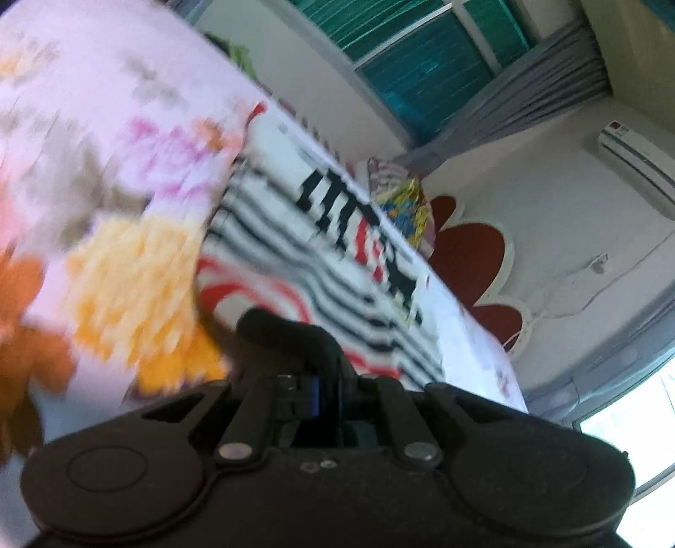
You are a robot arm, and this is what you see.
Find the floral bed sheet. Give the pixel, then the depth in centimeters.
(106,177), 15 cm
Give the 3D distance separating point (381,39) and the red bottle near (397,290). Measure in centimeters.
No red bottle in view, so I can't say.
